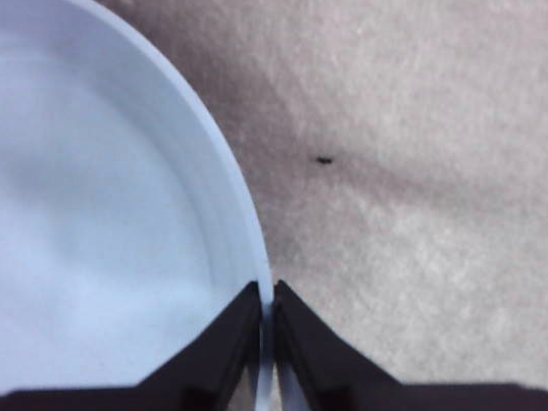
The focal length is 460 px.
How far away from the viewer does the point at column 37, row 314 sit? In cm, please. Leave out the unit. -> 17.3
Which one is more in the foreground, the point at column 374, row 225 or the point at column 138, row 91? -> point at column 138, row 91
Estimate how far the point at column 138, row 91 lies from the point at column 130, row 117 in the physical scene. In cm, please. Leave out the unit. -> 1.3
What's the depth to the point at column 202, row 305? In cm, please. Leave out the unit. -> 15.8
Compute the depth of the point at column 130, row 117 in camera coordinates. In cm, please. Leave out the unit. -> 14.9
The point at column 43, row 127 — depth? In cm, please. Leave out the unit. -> 15.9
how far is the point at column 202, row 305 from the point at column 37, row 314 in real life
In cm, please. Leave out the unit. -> 6.6
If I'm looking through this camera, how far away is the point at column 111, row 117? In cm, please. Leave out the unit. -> 15.3
